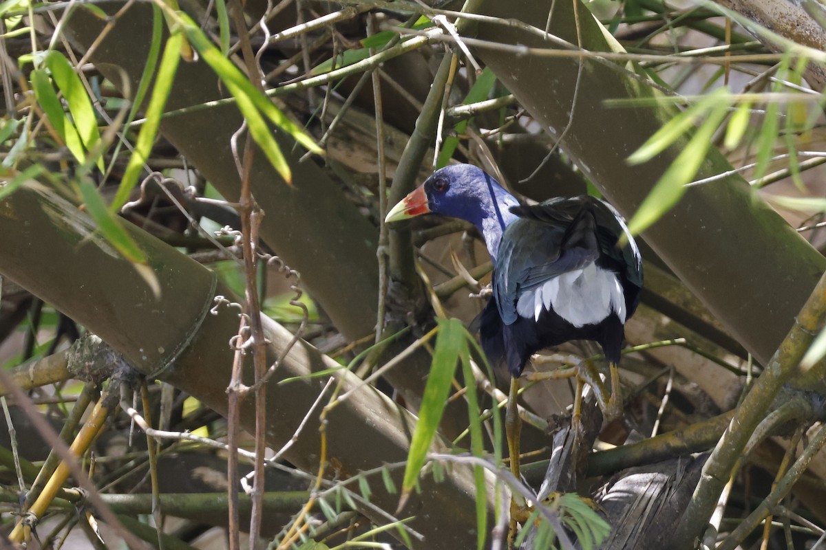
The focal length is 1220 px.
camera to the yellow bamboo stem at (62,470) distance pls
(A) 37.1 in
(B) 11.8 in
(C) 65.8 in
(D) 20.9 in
A
